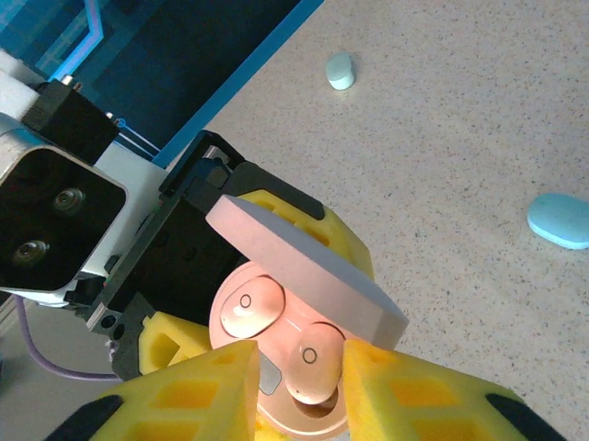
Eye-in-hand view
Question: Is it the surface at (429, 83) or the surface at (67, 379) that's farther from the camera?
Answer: the surface at (67, 379)

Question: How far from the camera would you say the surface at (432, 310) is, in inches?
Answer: 14.3 inches

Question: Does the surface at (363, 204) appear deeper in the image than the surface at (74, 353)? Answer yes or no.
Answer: no

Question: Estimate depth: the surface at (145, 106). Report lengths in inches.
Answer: 27.0 inches

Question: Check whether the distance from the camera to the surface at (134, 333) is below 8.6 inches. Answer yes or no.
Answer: yes

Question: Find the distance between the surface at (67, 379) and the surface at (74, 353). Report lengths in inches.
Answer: 1.7 inches

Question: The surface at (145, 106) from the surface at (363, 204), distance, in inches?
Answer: 19.0 inches

